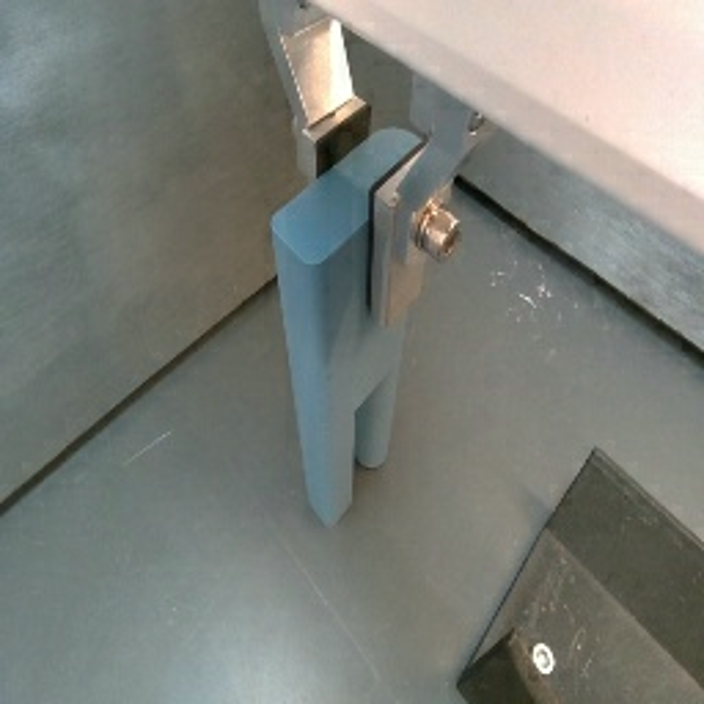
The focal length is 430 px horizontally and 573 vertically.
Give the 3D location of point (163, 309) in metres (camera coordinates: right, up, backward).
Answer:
(-0.113, 0.020, -0.268)

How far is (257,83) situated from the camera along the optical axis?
11.50 inches

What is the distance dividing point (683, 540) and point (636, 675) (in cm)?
5.1

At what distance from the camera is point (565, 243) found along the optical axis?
1.034 ft

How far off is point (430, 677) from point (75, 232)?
25.7 cm

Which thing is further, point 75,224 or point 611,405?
point 611,405

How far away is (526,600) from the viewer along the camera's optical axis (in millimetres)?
208

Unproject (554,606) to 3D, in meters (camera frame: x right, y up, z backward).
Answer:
(0.102, -0.093, -0.207)

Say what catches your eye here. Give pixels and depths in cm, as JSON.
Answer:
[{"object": "fixture", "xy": [592, 606], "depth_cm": 20.7}, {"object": "peg", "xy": [331, 358], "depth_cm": 15.7}]

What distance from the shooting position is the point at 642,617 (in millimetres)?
203

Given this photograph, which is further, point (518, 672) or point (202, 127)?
point (202, 127)

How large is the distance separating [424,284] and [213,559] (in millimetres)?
196

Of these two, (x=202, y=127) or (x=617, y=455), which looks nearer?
(x=617, y=455)

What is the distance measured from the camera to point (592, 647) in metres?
0.199

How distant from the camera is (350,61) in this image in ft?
1.082

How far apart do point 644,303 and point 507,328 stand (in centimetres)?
9.3

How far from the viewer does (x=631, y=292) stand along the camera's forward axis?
0.963 feet

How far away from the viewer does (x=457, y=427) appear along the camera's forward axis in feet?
0.851
